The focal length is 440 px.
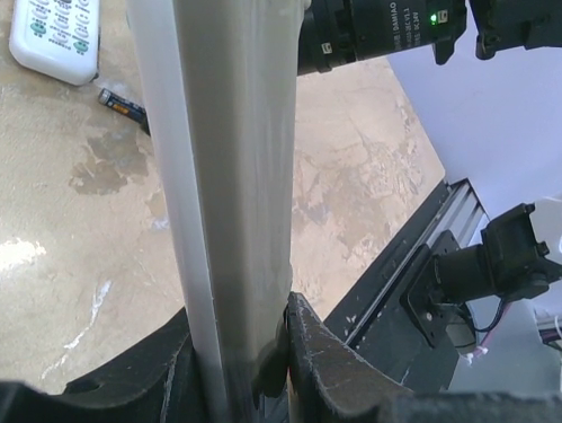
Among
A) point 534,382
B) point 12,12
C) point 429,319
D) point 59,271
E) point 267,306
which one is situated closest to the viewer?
point 267,306

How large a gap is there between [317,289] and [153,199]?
17.0 cm

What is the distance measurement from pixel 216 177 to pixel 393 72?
0.732 metres

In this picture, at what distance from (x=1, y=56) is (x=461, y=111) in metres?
0.674

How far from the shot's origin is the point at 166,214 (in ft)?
1.005

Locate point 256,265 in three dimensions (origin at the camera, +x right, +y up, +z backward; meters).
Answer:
(-0.005, -0.010, -0.080)

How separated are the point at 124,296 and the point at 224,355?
19.3cm

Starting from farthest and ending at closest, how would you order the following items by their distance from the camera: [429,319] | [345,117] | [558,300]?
[558,300] > [345,117] > [429,319]

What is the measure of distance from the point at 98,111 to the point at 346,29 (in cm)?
17.4

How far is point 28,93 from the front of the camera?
0.266m

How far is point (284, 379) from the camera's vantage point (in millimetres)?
115

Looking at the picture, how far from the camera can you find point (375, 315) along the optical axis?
44.2 cm

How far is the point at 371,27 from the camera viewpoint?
0.224 metres

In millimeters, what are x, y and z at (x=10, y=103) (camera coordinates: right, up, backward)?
(-159, 63, -256)

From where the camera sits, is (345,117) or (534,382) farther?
(534,382)

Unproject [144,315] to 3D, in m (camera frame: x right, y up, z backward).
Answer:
(-0.084, -0.064, -0.268)

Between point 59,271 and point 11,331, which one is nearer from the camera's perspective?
point 11,331

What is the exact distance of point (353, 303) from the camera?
425 millimetres

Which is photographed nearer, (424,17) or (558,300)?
(424,17)

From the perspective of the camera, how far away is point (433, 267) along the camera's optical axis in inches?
21.39

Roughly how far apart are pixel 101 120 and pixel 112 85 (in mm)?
33

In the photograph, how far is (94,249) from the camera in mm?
260

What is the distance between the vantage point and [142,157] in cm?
30.9
